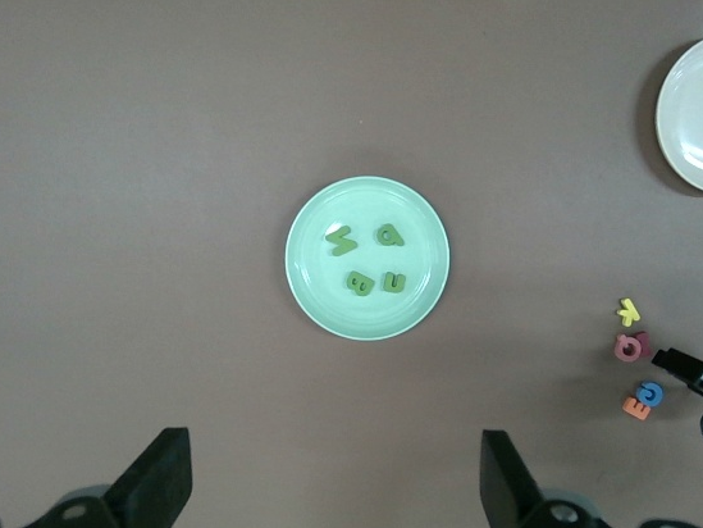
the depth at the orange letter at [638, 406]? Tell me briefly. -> Along the camera's viewing axis, the orange letter at [638, 406] is 0.645m out.
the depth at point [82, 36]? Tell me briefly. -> Along the camera's viewing axis, point [82, 36] is 0.603m out.
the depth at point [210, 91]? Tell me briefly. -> Along the camera's viewing axis, point [210, 91] is 0.610m out.
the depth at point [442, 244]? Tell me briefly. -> Along the camera's viewing axis, point [442, 244] is 0.605m out.
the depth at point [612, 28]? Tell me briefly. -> Along the camera's viewing axis, point [612, 28] is 0.613m out.
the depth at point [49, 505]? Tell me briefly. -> Along the camera's viewing axis, point [49, 505] is 0.649m out.
